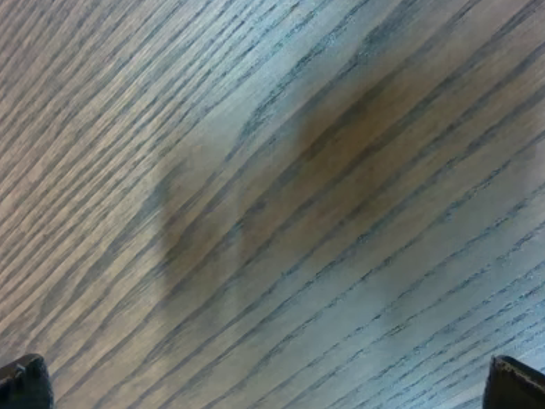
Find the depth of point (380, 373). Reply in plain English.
It's roughly 153 mm from the lens.

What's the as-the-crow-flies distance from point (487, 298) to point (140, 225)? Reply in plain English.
Looks like 115 mm.

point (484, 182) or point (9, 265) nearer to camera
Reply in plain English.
Should be point (484, 182).

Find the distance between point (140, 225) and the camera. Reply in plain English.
153 mm or so.

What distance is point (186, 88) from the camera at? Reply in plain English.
138 mm.

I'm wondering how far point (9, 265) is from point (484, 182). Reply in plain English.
About 168 mm.

